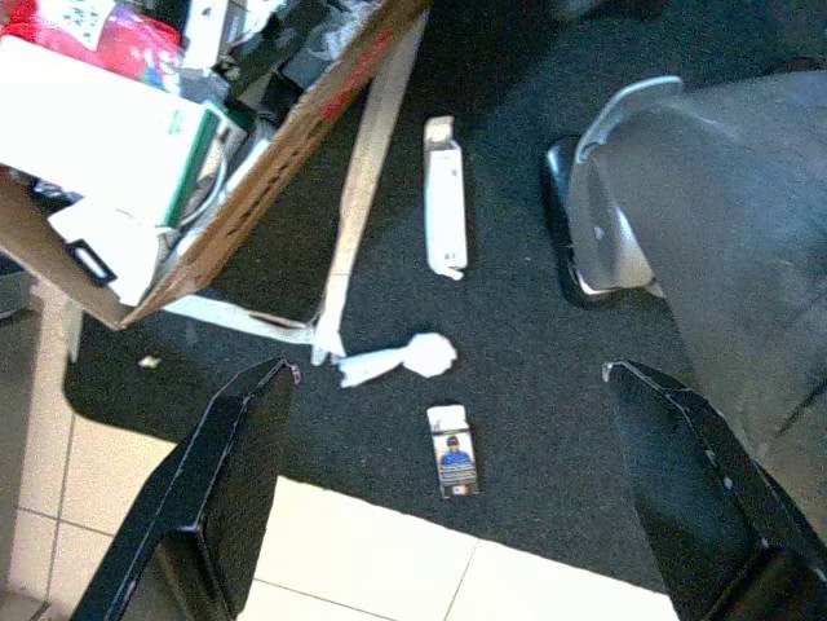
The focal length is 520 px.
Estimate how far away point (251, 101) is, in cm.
51.7
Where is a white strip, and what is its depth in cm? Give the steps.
Position in the image: (442, 197)
Edge pixels: (440, 117), (447, 276)
Span in the image = √((447 − 440)² + (276 − 117)²) = 159 px
True span ≈ 17.4 cm
Depth = focal length × true span / span in the image = 520 × 17.4 / 159 = 56.9 cm
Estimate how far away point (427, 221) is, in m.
0.58
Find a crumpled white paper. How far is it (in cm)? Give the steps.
Position in the image: (398, 359)
Edge pixels: (339, 366), (457, 351)
Span in the image = √((457 − 339)² + (366 − 351)²) = 119 px
True span ≈ 14.6 cm
Depth = focal length × true span / span in the image = 520 × 14.6 / 119 = 63.8 cm
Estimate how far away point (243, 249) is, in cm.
61.3
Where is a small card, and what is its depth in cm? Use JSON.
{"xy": [452, 467], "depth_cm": 65.2}
